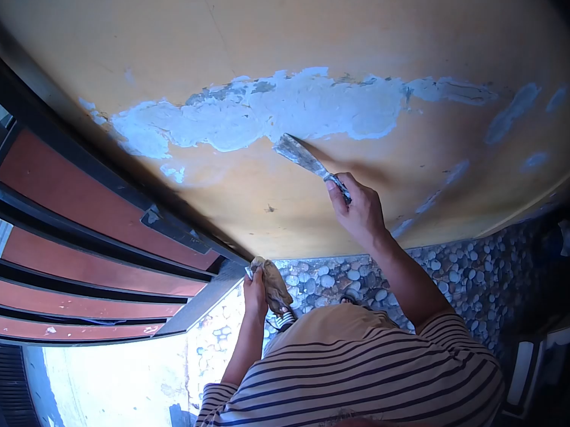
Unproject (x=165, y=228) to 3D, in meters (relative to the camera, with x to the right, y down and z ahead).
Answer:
(-0.270, 0.036, 0.480)

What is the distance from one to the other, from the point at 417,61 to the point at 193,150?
0.39 meters

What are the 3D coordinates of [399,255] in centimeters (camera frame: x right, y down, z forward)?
(20.8, 7.5, 37.8)

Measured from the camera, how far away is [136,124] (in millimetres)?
298

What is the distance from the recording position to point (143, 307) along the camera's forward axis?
0.74m

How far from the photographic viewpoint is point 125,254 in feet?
1.60

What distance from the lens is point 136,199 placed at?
1.348 feet

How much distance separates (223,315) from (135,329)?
0.76 m

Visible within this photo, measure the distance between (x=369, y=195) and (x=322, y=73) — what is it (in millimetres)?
210

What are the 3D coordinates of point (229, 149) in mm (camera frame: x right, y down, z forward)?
(-95, -113, 388)

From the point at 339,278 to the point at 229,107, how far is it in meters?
1.33

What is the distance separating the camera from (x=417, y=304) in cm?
38.1

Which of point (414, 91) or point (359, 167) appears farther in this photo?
point (359, 167)

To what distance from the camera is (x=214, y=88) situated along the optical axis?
25.6 cm

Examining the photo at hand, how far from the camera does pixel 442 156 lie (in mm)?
401

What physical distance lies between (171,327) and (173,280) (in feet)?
1.85

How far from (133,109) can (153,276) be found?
579mm

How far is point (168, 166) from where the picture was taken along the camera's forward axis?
16.85 inches

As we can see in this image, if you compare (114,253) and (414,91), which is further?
(114,253)

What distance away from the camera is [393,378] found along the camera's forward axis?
0.19 metres
